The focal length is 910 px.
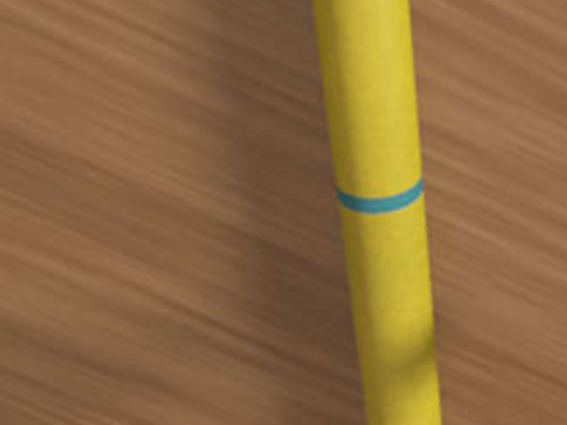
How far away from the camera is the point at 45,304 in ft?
0.383

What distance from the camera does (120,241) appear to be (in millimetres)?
108

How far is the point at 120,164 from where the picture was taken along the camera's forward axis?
0.335 feet

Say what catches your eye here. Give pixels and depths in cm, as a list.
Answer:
- pen (369, 95): 8.0 cm

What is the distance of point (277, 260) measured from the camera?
10.4 cm

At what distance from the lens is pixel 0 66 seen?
0.099 meters

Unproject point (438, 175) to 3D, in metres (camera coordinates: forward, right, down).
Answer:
(0.093, 0.016, -0.004)

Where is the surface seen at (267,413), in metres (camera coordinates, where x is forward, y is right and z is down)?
(0.119, -0.002, 0.025)

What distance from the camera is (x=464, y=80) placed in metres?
0.086

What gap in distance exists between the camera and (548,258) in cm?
9.5

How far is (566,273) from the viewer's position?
0.096 m
